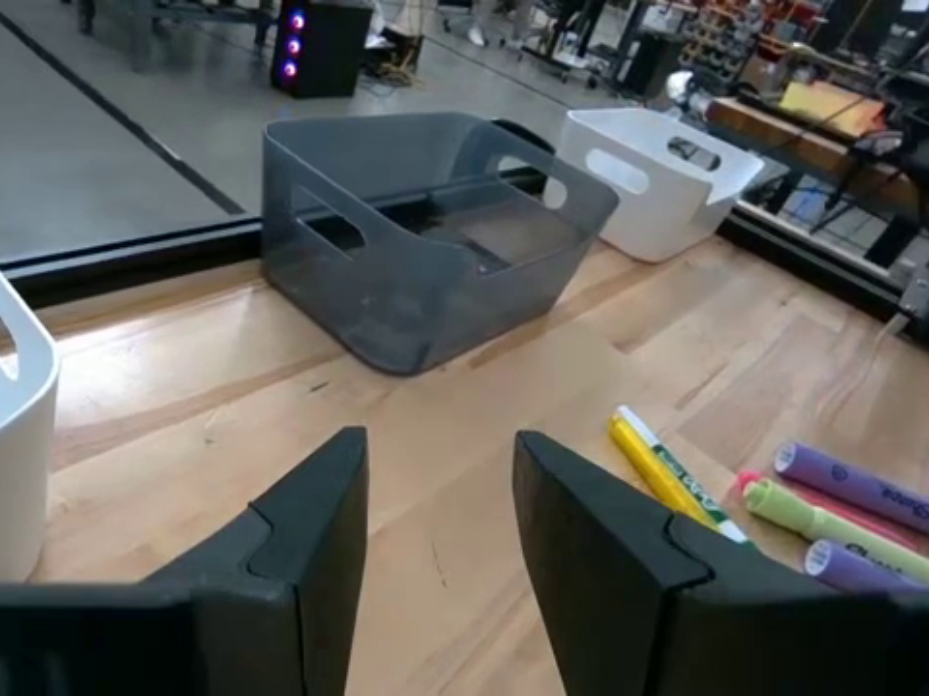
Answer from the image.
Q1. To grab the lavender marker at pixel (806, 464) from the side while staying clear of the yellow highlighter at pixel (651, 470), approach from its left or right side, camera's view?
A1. right

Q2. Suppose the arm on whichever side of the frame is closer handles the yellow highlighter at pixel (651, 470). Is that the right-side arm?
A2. yes

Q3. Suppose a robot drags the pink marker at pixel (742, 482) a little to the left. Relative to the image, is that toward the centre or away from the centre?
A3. toward the centre

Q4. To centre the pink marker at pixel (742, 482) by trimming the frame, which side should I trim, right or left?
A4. left

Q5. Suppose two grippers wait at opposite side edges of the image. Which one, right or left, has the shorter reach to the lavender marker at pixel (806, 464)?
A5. right

